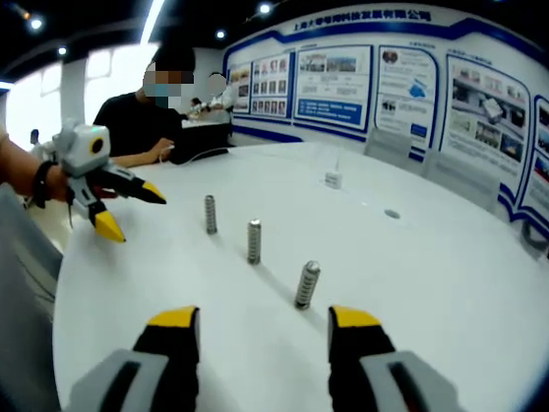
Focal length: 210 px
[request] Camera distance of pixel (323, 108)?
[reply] 238.1 centimetres
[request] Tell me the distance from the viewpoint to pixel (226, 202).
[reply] 38.7 centimetres
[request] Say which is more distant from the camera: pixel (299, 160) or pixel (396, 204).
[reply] pixel (299, 160)
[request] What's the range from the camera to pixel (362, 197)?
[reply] 46.3 centimetres
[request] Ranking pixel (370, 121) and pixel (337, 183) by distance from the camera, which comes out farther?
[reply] pixel (370, 121)
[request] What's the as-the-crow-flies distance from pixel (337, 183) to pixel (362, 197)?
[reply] 6.9 centimetres
